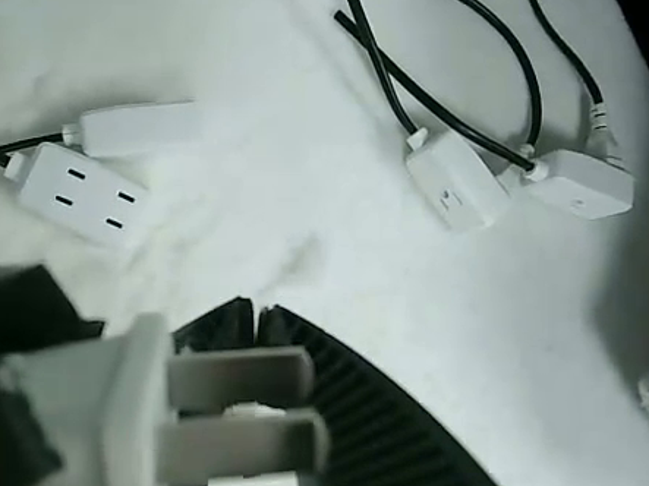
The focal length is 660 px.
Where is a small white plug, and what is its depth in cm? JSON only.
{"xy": [65, 186], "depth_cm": 28.3}
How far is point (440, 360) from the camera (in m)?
0.323
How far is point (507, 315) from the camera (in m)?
0.337
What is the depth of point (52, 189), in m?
0.282
